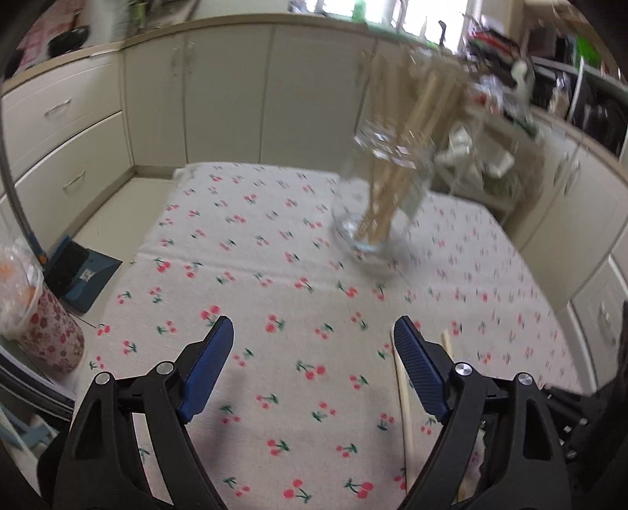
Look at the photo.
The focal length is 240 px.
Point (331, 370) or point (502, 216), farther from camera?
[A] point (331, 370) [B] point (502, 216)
[B]
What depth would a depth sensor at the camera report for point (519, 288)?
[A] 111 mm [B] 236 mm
[B]
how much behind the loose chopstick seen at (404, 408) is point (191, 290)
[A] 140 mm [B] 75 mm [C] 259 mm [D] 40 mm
[D]
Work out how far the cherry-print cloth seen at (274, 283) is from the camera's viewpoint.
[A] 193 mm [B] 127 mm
[A]
